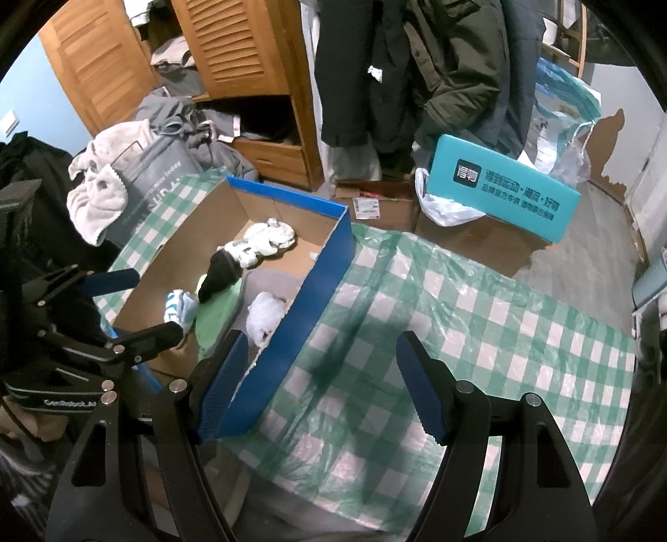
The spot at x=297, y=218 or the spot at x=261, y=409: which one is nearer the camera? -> The spot at x=261, y=409
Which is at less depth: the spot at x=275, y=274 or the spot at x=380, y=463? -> The spot at x=380, y=463
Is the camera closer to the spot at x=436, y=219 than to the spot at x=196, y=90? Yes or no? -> Yes
